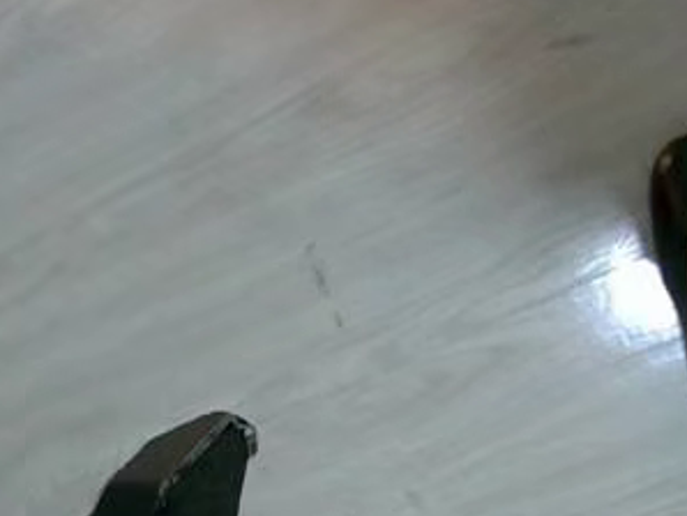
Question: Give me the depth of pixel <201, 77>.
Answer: 62.7 cm.

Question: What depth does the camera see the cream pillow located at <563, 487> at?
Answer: I don't see the cream pillow anywhere in the frame.

